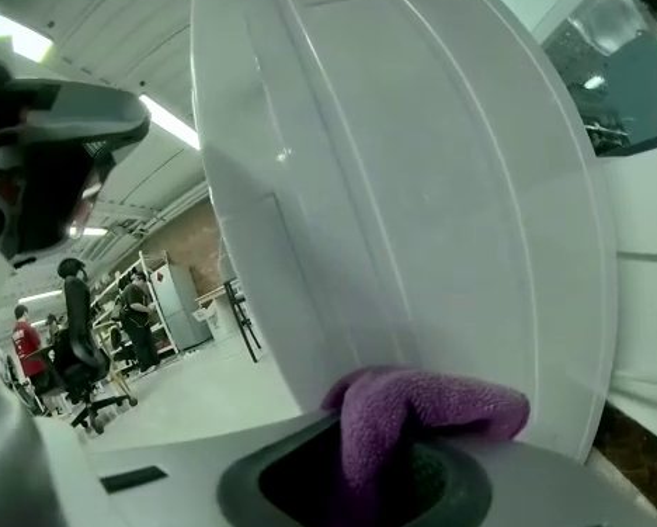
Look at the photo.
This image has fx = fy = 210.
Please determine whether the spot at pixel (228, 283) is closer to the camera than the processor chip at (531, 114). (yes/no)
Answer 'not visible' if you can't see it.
not visible
